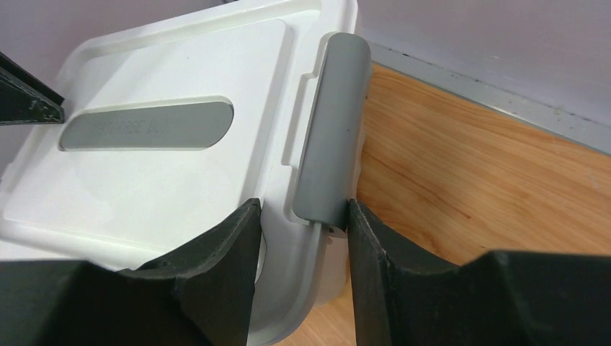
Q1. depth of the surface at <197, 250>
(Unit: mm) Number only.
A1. 85

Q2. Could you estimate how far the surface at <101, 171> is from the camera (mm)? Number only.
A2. 206

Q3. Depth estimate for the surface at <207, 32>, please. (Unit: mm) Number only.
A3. 227

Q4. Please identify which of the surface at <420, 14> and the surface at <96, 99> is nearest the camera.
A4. surface at <96, 99>

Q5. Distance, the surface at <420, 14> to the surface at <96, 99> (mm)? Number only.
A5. 294

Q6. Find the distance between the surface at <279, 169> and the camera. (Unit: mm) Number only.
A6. 142

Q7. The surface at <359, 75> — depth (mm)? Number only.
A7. 153

